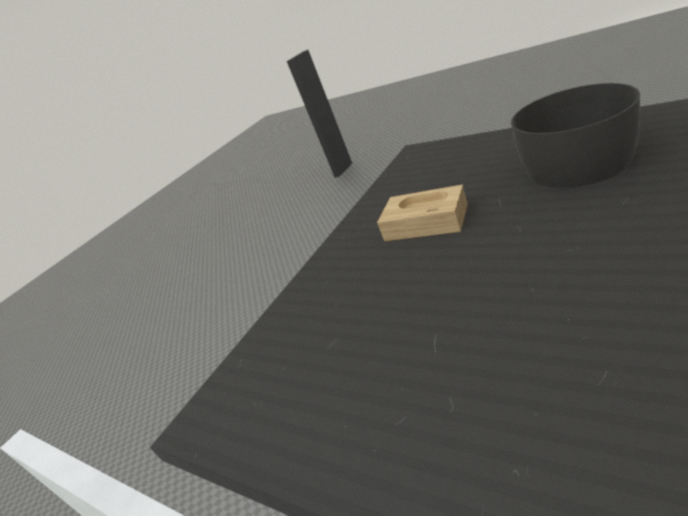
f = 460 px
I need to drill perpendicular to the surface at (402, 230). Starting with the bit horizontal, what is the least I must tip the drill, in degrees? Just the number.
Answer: 0
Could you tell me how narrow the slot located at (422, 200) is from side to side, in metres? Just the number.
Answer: 0.038
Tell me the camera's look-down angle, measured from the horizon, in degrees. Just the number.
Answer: 29
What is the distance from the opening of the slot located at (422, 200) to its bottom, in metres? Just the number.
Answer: 0.013
